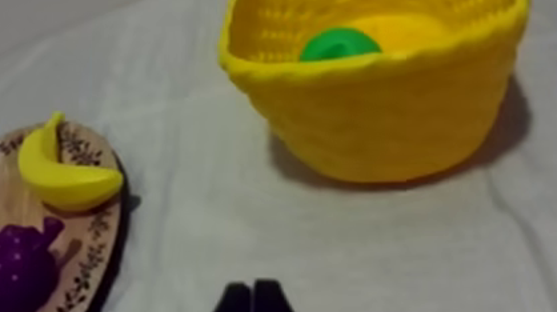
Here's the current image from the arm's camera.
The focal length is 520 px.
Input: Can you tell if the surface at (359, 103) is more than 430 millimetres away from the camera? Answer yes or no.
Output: No.
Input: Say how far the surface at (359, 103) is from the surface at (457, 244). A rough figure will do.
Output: About 10 centimetres.
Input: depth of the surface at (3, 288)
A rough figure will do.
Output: About 30 centimetres.
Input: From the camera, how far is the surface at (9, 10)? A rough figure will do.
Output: About 62 centimetres.
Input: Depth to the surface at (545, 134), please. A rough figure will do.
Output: About 32 centimetres.
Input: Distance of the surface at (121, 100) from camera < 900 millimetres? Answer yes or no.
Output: Yes.
